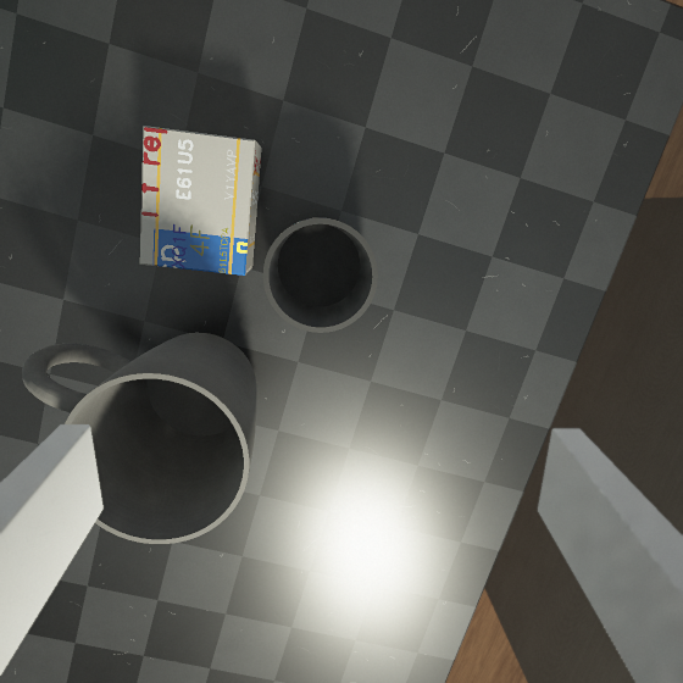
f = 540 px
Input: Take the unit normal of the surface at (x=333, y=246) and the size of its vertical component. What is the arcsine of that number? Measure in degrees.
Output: 90
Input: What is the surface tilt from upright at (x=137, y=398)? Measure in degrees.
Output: 6
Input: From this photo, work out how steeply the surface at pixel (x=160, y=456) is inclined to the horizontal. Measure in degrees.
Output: 85
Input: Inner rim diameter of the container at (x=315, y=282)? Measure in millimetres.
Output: 50
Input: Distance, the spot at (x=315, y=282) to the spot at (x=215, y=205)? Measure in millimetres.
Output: 72
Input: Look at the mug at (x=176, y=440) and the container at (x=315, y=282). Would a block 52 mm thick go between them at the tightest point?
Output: no
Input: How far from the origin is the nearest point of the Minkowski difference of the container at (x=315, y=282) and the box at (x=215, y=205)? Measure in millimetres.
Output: 10
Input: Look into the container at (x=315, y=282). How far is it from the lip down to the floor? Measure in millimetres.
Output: 47
